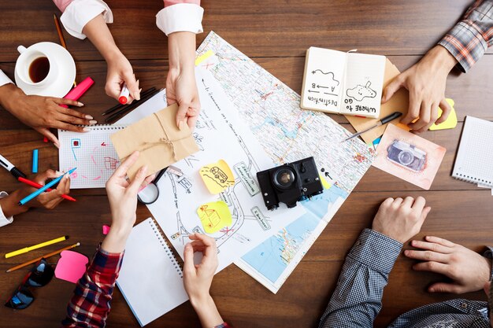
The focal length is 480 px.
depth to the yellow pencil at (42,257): 103.4 centimeters
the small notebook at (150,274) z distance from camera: 102.4 centimeters
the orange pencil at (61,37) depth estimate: 105.5 centimeters
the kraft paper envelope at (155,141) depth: 92.6 centimeters
